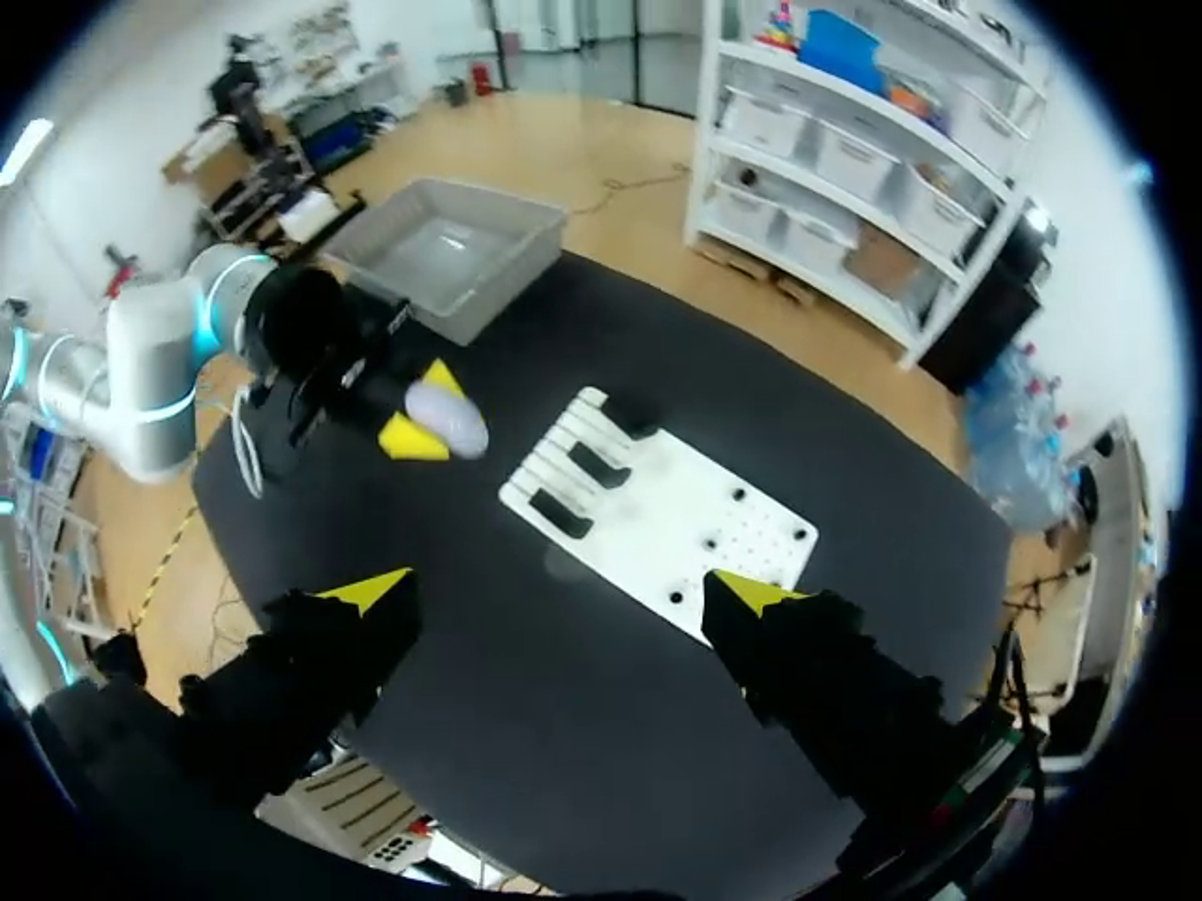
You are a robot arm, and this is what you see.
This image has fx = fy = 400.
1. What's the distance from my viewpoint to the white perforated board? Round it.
~37 centimetres.
